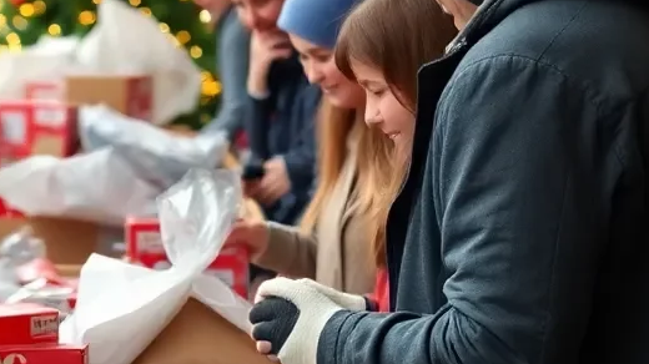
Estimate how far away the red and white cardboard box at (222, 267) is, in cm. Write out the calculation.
Endpoints: (124, 233), (249, 273)
Real size ≈ 27.3 cm
Size in the image = sqrt((249 - 124)^2 + (273 - 233)^2) = 131 px
Focal length ≈ 1840 px
Depth = focal length * real size / size in the image = 1840 * 27.3 / 131 = 383.5 cm
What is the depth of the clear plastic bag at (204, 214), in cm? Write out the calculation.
Endpoints: (201, 169), (201, 271)
Real size ≈ 18.2 cm
Size in the image = 271 - 169 = 102 px
Depth = focal length * real size / size in the image = 1840 * 18.2 / 102 = 328.3 cm
